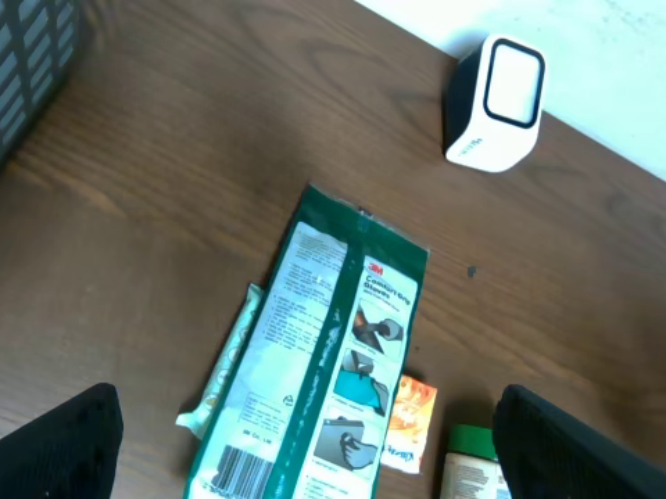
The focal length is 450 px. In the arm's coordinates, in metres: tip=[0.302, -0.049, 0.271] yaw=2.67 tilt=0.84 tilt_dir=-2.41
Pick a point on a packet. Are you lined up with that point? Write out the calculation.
Packet: pixel (192, 420)
Going straight down, the gripper lands at: (163, 396)
Error right in the picture ≈ 0.023 m
Error up in the picture ≈ -0.018 m
Picture right, in the arm's axes = (cos(yaw), sin(yaw)) = (cos(2.67), sin(2.67)) = (-0.891, 0.454)
Picture up, in the arm's axes = (-sin(yaw), cos(yaw)) = (-0.454, -0.891)
Move = error right × picture right + error up × picture up = 0.023 × (-0.891, 0.454) + (-0.018) × (-0.454, -0.891) = (-0.012, 0.026) m
Goal = tip + move = (0.302, -0.049) + (-0.012, 0.026) = (0.290, -0.023) m
Distance to move = √((-0.012)² + 0.026²) = 0.029 m
Lined up (within 0.02 m)? 0.029 ≥ 0.02, so no
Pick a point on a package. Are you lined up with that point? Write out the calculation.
Package: pixel (293, 442)
Going straight down, the gripper lands at: (163, 396)
Error right in the picture ≈ 0.089 m
Error up in the picture ≈ -0.031 m
Picture right, in the arm's axes = (cos(yaw), sin(yaw)) = (cos(2.67), sin(2.67)) = (-0.891, 0.454)
Picture up, in the arm's axes = (-sin(yaw), cos(yaw)) = (-0.454, -0.891)
Move = error right × picture right + error up × picture up = 0.089 × (-0.891, 0.454) + (-0.031) × (-0.454, -0.891) = (-0.065, 0.068) m
Goal = tip + move = (0.302, -0.049) + (-0.065, 0.068) = (0.237, 0.019) m
Distance to move = √((-0.065)² + 0.068²) = 0.094 m
Lined up (within 0.02 m)? 0.094 ≥ 0.02, so no
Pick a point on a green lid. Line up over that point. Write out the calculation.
Green lid: pixel (472, 437)
Going straight down, the gripper lands at: (163, 396)
Error right in the picture ≈ 0.251 m
Error up in the picture ≈ -0.032 m
Picture right, in the arm's axes = (cos(yaw), sin(yaw)) = (cos(2.67), sin(2.67)) = (-0.891, 0.454)
Picture up, in the arm's axes = (-sin(yaw), cos(yaw)) = (-0.454, -0.891)
Move = error right × picture right + error up × picture up = 0.251 × (-0.891, 0.454) + (-0.032) × (-0.454, -0.891) = (-0.209, 0.142) m
Goal = tip + move = (0.302, -0.049) + (-0.209, 0.142) = (0.093, 0.093) m
Distance to move = √((-0.209)² + 0.142²) = 0.253 m
Lined up already (within 0.02 m)? 0.253 ≥ 0.02, so no
